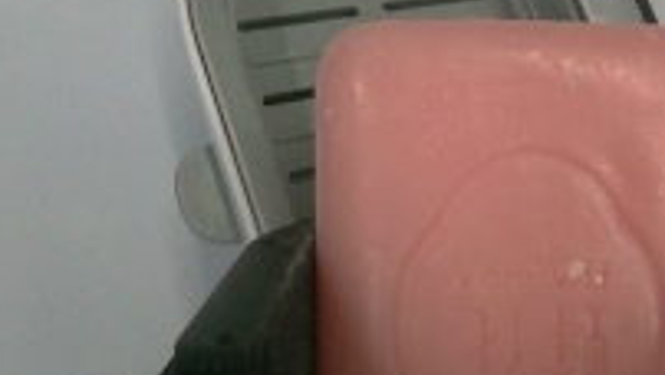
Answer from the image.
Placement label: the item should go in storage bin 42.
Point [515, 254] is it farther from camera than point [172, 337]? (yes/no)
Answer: no
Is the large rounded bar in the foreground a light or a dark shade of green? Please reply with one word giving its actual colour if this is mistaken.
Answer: Pink
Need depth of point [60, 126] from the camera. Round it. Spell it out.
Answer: nineteen centimetres
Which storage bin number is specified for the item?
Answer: Storage bin 42
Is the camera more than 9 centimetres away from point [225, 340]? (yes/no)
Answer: no
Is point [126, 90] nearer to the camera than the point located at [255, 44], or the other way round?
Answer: the point located at [255, 44]
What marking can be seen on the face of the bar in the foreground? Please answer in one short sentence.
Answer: It has a curved outline with faint lettering moulded into its surface.
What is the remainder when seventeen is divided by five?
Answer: The remainder is two
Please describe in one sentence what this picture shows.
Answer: The picture shows a close view of a pink bar of soap beside a dark gripper finger, with a grey slotted tray and a pale surface behind them.
